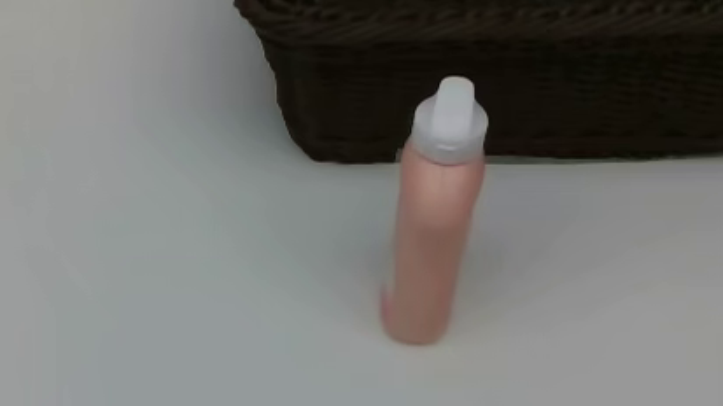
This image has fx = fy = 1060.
Now find how far the pink bottle located at [436, 216] is from the dark basket located at [519, 25].
11.1cm

How broad is the pink bottle?
2.8cm

